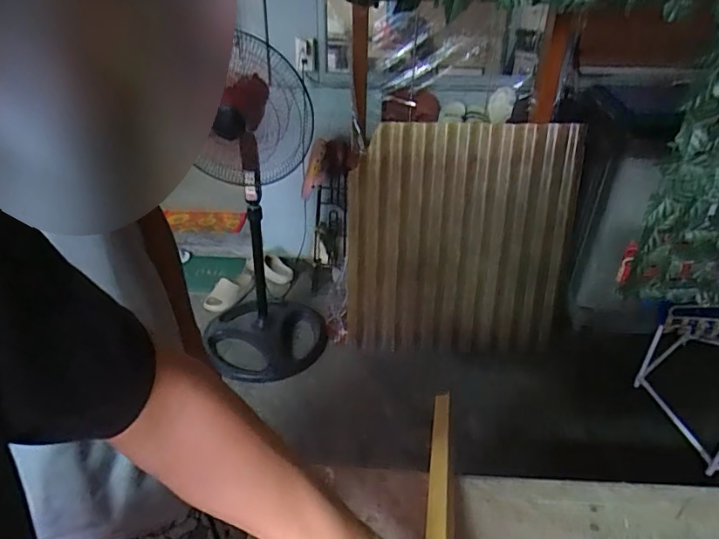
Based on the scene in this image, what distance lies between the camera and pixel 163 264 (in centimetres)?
78.3

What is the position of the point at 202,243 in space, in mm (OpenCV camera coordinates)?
(-778, -128, 2526)

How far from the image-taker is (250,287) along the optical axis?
87.37 inches

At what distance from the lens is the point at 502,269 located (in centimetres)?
192.9

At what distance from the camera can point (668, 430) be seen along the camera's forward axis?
177.2 centimetres

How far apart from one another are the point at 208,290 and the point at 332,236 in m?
0.62

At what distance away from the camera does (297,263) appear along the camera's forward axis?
2.40 m

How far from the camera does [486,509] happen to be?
638mm

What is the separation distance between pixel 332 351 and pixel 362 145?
2.593 ft

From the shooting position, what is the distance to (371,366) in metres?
1.94

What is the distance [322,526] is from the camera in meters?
0.40

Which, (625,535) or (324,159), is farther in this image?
(324,159)

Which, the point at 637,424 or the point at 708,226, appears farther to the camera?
the point at 637,424

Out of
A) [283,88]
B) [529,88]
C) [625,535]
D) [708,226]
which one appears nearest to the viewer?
[625,535]

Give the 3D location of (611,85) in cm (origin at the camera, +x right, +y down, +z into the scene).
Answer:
(101.3, -74.3, 204.7)

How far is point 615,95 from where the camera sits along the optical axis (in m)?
2.13

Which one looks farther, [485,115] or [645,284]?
[485,115]

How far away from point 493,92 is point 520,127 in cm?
44.8

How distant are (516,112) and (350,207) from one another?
2.589 feet

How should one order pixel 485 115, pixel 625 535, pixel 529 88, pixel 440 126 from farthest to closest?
pixel 485 115 → pixel 529 88 → pixel 440 126 → pixel 625 535

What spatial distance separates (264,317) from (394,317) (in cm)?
53.3

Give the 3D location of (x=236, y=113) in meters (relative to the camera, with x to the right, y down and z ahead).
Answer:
(-0.357, -0.450, 1.471)

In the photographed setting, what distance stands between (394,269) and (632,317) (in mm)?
938
